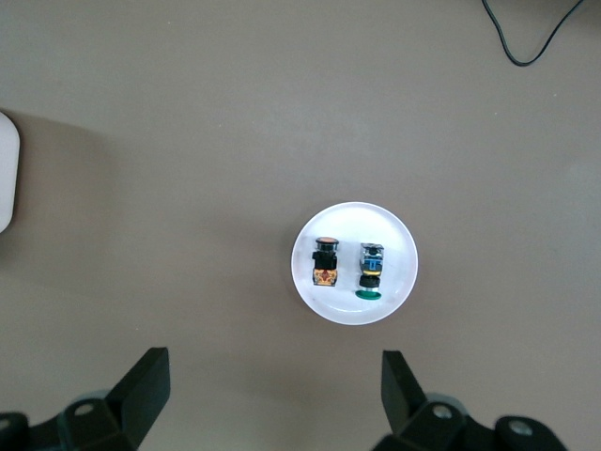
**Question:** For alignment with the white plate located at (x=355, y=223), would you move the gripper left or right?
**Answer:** Right.

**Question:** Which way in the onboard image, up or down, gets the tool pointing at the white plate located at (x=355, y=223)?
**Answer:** Up.

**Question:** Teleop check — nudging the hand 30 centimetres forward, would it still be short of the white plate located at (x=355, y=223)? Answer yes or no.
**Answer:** Yes.

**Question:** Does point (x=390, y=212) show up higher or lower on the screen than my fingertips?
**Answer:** Higher.

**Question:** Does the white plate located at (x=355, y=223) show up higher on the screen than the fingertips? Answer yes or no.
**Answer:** Yes.

